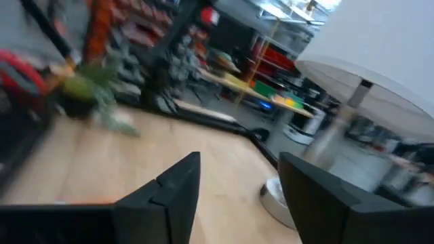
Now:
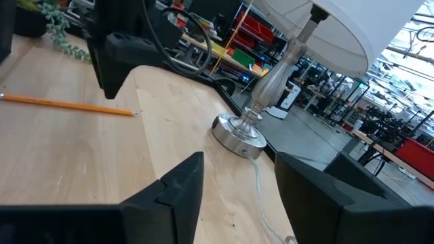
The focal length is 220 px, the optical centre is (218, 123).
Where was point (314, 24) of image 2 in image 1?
[366, 88]
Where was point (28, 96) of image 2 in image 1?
[89, 197]
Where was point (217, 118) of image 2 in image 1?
[264, 185]
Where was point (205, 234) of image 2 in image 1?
out of view
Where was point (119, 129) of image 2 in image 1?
hidden
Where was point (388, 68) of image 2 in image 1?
hidden
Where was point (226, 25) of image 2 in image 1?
[242, 56]
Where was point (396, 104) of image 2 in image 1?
out of view
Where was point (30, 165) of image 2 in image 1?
out of view
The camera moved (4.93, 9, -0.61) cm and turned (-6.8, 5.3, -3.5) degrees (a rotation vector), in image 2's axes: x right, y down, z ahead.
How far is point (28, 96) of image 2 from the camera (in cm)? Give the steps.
In image 1: (89, 197)
Lens distortion: small
With the camera's turn undone = (89, 197) rotated by (6.8, -5.3, 3.5) degrees = (61, 164)
Shift in y = 164 - 96 = 68 px
Pixels from centre = 164 - 123 = 41 px
Depth = (focal length * move down - pixels from centre * move ahead) / shift = (220 * 9 - 41 * (-0.61)) / 68 = (1980 - (-25.01)) / 68 = 2005.01 / 68 = 29.5 cm
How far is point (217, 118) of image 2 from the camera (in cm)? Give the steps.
In image 1: (264, 185)
Lens distortion: small
With the camera's turn undone = (264, 185) rotated by (6.8, -5.3, 3.5) degrees = (239, 159)
Shift in y = 159 - 118 = 41 px
Pixels from centre = 159 - 123 = 36 px
Depth = (focal length * move down - pixels from centre * move ahead) / shift = (220 * 9 - 36 * (-0.61)) / 41 = (1980 - (-21.96)) / 41 = 2001.96 / 41 = 48.8 cm
